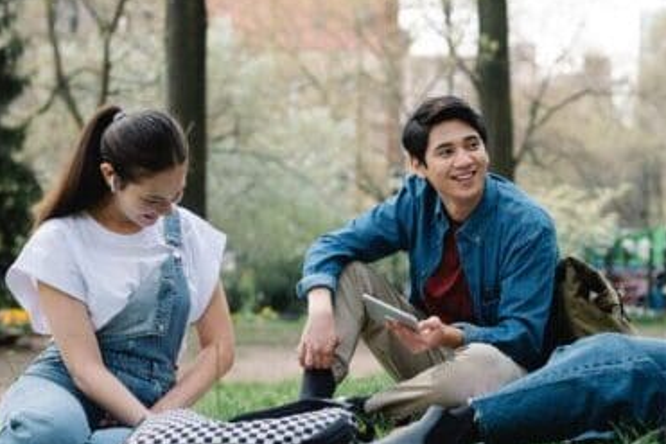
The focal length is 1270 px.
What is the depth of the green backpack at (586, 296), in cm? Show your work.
Edges: (569, 256), (569, 344)
Physical span ≈ 29.8 cm
Span in pixels = 344 − 256 = 88 px
Distance from the camera = focal length × physical span ÷ span in pixels = 1270 × 29.8 ÷ 88 = 430.1 cm
